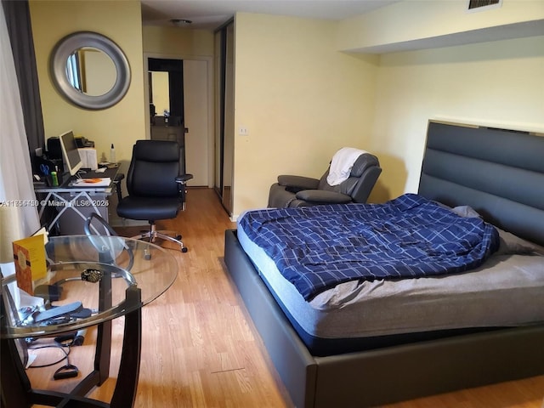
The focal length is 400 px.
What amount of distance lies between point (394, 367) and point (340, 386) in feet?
1.02

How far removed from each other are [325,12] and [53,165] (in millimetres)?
3002

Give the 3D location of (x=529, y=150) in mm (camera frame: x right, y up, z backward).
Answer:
(1822, 382, -2859)

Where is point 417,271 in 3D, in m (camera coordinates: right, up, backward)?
(0.83, -0.39, -2.31)

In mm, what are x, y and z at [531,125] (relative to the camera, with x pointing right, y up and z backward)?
(1903, 576, -2957)

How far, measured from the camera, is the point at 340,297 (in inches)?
79.5

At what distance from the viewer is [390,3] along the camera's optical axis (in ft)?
11.9

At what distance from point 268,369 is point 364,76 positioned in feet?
12.2

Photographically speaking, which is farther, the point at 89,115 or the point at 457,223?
the point at 89,115

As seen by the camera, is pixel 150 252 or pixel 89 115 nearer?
pixel 150 252

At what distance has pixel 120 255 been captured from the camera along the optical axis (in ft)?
7.85

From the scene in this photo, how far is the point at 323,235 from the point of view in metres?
2.95

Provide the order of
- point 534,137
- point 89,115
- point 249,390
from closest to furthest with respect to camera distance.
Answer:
point 249,390 < point 534,137 < point 89,115

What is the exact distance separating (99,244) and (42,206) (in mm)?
1281

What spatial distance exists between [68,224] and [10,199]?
1.10m

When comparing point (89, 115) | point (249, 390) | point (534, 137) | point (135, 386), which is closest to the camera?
point (135, 386)

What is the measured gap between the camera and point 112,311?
172 centimetres

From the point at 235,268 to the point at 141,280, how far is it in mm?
1207

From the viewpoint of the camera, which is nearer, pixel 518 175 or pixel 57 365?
pixel 57 365

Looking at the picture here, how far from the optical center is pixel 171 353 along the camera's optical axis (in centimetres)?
249

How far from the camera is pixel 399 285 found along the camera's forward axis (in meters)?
2.17

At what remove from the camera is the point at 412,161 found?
4238 mm

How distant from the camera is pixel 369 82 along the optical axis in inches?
193
